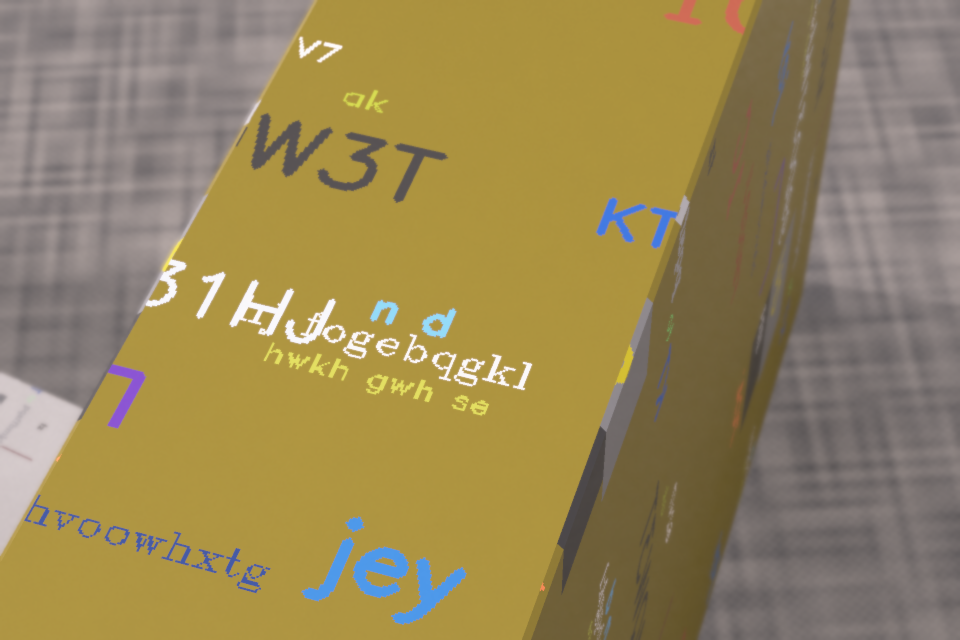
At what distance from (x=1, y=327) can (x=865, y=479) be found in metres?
0.20

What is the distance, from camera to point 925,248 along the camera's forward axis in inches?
21.16

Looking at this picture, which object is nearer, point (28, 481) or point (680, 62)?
point (680, 62)

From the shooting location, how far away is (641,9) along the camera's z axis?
0.30 metres

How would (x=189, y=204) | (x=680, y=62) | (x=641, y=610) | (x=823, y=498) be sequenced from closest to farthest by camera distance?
1. (x=680, y=62)
2. (x=641, y=610)
3. (x=823, y=498)
4. (x=189, y=204)

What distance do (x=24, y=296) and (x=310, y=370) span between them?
28.2cm

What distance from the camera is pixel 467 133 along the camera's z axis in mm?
286

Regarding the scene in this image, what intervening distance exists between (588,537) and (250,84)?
0.34 meters

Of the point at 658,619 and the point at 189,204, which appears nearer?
the point at 658,619

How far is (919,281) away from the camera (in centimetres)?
53.0

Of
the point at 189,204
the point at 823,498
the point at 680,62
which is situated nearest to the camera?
the point at 680,62

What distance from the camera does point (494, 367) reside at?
26.0 cm

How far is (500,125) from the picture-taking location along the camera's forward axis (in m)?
0.29

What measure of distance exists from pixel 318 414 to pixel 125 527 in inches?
1.03

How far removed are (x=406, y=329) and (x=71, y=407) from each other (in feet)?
0.72

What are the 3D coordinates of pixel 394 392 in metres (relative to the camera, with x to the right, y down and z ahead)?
(-0.010, 0.008, 0.258)

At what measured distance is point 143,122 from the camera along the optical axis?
567mm

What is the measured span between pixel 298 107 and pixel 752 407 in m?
0.19

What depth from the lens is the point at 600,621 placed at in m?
0.29

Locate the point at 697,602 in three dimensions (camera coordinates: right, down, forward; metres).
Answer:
(0.043, 0.056, 0.439)

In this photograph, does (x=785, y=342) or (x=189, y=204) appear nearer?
(x=785, y=342)

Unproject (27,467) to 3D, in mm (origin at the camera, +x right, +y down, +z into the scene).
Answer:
(-94, 31, 459)

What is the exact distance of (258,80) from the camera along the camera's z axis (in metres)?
0.58
